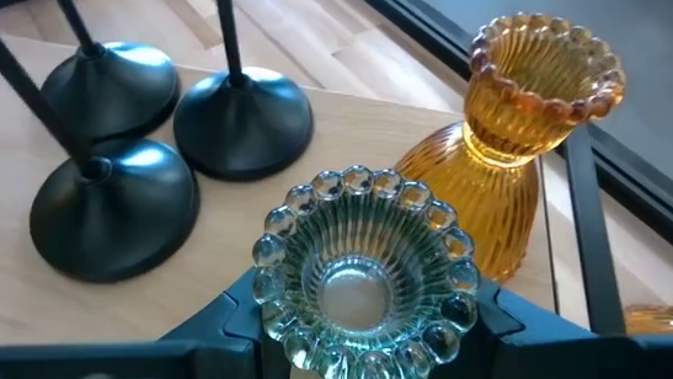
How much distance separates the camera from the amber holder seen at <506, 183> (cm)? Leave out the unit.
14.2
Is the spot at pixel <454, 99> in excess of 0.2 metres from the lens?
yep
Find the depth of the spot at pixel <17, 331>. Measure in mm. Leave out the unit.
142
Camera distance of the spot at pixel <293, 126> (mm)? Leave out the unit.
190
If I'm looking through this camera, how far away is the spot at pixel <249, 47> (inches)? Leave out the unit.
17.8
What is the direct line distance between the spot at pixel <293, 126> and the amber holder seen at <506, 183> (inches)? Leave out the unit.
3.8
